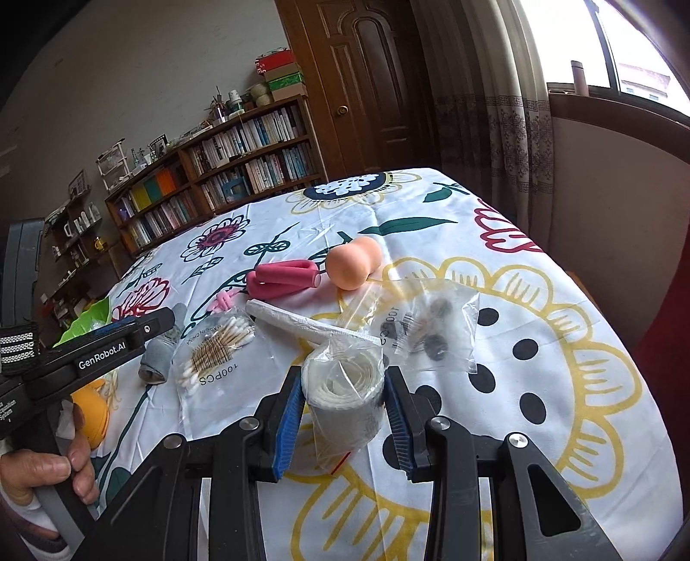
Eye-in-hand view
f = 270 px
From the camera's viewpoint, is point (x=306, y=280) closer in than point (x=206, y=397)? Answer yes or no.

No.

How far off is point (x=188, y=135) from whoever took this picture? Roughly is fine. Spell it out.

One hundred twenty-one centimetres.

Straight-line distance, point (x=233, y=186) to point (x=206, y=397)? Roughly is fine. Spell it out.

One hundred sixty-four centimetres.

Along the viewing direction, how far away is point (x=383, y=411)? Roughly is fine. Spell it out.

Twelve centimetres.

